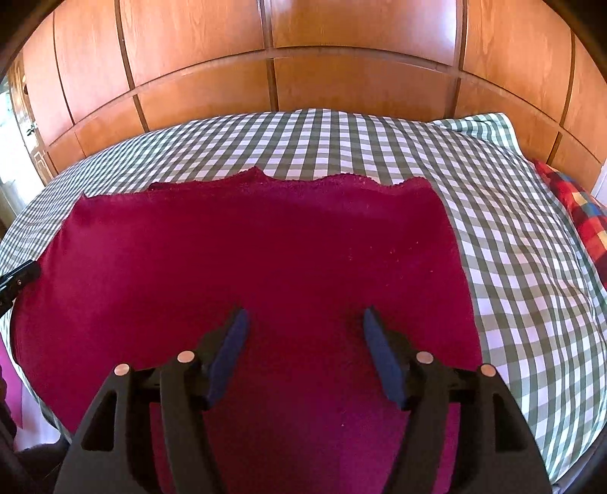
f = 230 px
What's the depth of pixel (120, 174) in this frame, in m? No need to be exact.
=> Pixel (120, 174) sits about 0.31 metres away.
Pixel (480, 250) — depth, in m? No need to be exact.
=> I'd say 0.16 metres.
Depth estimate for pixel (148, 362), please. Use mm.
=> About 94 millimetres from the camera.
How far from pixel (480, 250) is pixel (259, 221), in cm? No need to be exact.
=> Somewhere around 19 centimetres.
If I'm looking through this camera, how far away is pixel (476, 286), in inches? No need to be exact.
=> It's 6 inches away.
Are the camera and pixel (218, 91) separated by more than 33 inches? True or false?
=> False.
